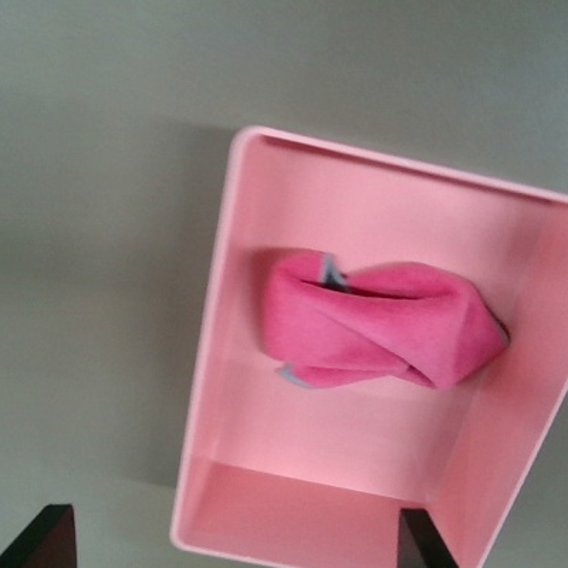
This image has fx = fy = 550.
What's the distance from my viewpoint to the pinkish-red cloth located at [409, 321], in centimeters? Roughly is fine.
40 cm
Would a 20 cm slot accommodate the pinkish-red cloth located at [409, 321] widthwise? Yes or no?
yes
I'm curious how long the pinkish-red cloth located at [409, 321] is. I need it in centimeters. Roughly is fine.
18 cm
